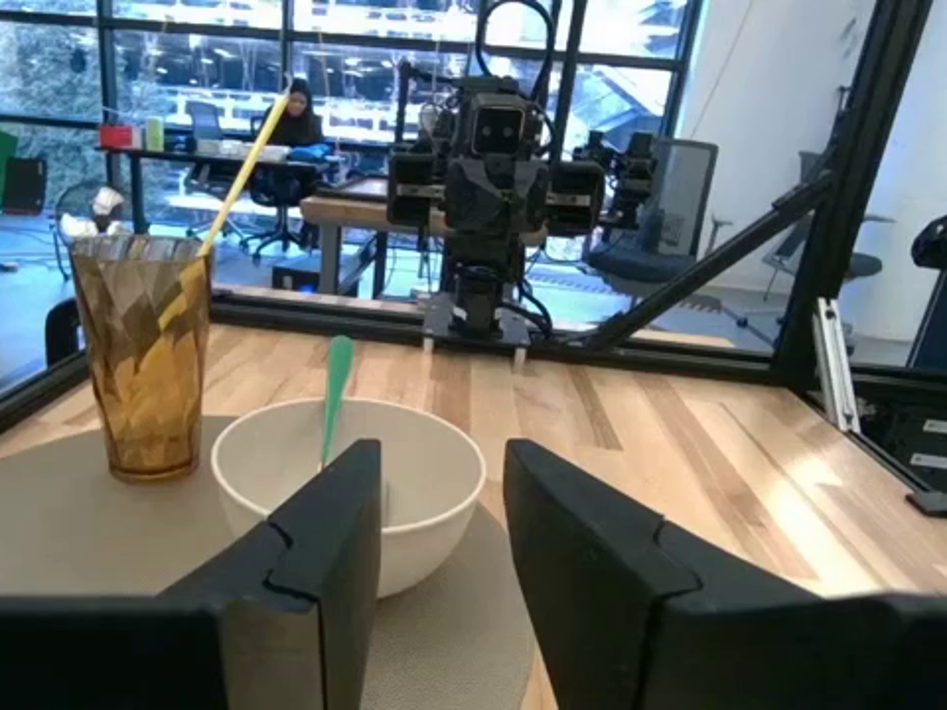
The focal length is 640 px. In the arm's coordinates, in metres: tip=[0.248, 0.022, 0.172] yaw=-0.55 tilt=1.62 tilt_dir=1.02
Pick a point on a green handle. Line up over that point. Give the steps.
Green handle: pixel (342, 346)
Where the gripper would land: below the picture
Offset right in the picture ≈ -0.042 m
Offset up in the picture ≈ 0.329 m
Picture right, in the arm's axes = (cos(yaw), sin(yaw)) = (cos(-0.55), sin(-0.55)) = (0.853, -0.523)
Picture up, in the arm's axes = (-sin(yaw), cos(yaw)) = (0.523, 0.853)
Move = offset right × picture right + offset up × picture up = -0.042 × (0.853, -0.523) + 0.329 × (0.523, 0.853) = (0.136, 0.303) m
Target = tip + move = (0.248, 0.022) + (0.136, 0.303) = (0.384, 0.325) m
Length of the move = √(0.136² + 0.303²) = 0.332 m
Lined up to begin with (within 0.02 m)? 0.332 ≥ 0.02, so no
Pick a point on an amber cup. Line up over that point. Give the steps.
Amber cup: pixel (141, 275)
Where the gripper would land: below the picture
Offset right in the picture ≈ -0.162 m
Offset up in the picture ≈ 0.285 m
Picture right, in the arm's axes = (cos(yaw), sin(yaw)) = (cos(-0.55), sin(-0.55)) = (0.853, -0.523)
Picture up, in the arm's axes = (-sin(yaw), cos(yaw)) = (0.523, 0.853)
Move = offset right × picture right + offset up × picture up = -0.162 × (0.853, -0.523) + 0.285 × (0.523, 0.853) = (0.011, 0.328) m
Target = tip + move = (0.248, 0.022) + (0.011, 0.328) = (0.259, 0.350) m
Length of the move = √(0.011² + 0.328²) = 0.328 m
Lined up to begin with (within 0.02 m)? 0.328 ≥ 0.02, so no
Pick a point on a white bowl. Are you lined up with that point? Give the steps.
White bowl: pixel (263, 460)
Where the gripper would land: below the picture
Offset right in the picture ≈ -0.085 m
Offset up in the picture ≈ 0.259 m
Picture right, in the arm's axes = (cos(yaw), sin(yaw)) = (cos(-0.55), sin(-0.55)) = (0.853, -0.523)
Picture up, in the arm's axes = (-sin(yaw), cos(yaw)) = (0.523, 0.853)
Move = offset right × picture right + offset up × picture up = -0.085 × (0.853, -0.523) + 0.259 × (0.523, 0.853) = (0.063, 0.265) m
Target = tip + move = (0.248, 0.022) + (0.063, 0.265) = (0.311, 0.287) m
Length of the move = √(0.063² + 0.265²) = 0.272 m
Lined up (within 0.02 m)? 0.272 ≥ 0.02, so no
